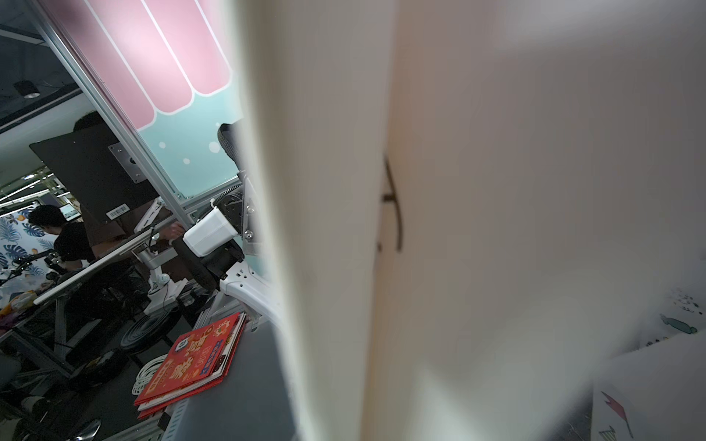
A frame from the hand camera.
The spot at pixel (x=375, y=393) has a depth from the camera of 12 centimeters.
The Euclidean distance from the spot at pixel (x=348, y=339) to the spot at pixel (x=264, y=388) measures 66 centimeters.
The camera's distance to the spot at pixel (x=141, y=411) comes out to 69 centimeters.
